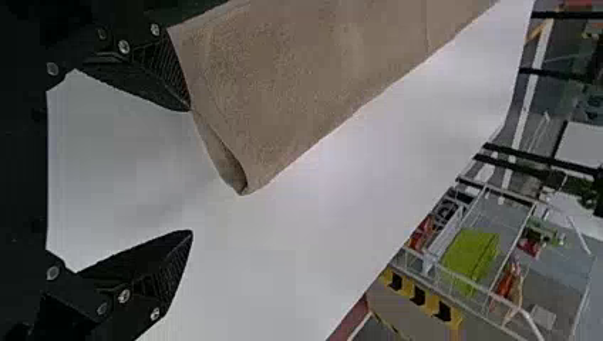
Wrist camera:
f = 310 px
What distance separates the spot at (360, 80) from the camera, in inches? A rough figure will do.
16 inches

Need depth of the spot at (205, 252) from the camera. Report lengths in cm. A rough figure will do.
32 centimeters

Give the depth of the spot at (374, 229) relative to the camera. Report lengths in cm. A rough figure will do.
60 centimeters

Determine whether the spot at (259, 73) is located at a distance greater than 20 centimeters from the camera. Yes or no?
Yes

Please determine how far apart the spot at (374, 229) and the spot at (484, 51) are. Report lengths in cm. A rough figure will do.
49 centimeters

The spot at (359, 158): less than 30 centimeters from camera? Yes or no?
No

